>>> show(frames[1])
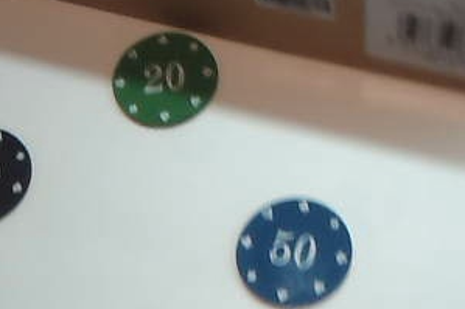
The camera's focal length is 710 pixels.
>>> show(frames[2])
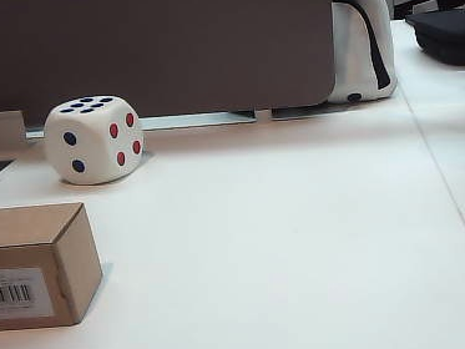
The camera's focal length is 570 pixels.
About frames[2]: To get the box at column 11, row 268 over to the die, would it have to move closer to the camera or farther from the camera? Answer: farther
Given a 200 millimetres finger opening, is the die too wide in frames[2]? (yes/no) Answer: No
